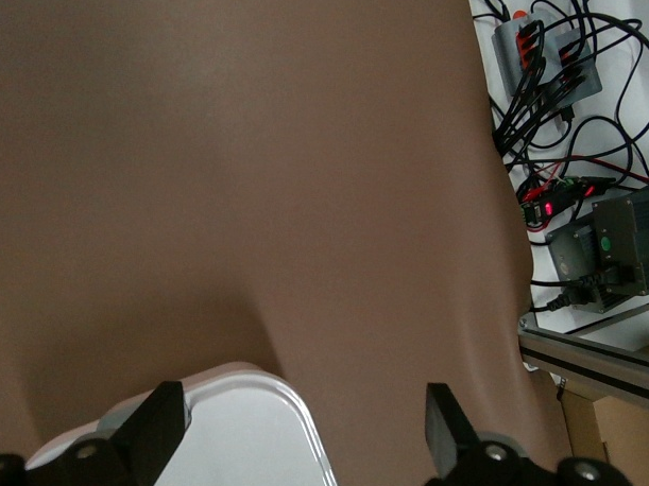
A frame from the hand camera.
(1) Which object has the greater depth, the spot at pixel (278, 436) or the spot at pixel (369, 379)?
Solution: the spot at pixel (369, 379)
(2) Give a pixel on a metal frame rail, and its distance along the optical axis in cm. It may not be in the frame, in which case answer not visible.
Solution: (593, 357), 43 cm
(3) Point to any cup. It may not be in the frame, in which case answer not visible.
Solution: not visible
